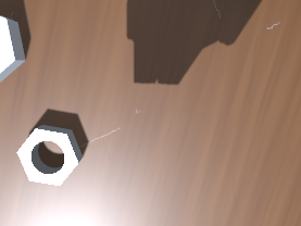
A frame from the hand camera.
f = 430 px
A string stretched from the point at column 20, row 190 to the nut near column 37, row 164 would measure 2.7 cm.
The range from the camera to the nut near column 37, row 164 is 26.2 cm.
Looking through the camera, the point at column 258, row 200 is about 27.4 cm away.
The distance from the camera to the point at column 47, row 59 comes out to 26.5 cm.
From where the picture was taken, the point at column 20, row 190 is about 27.4 cm away.
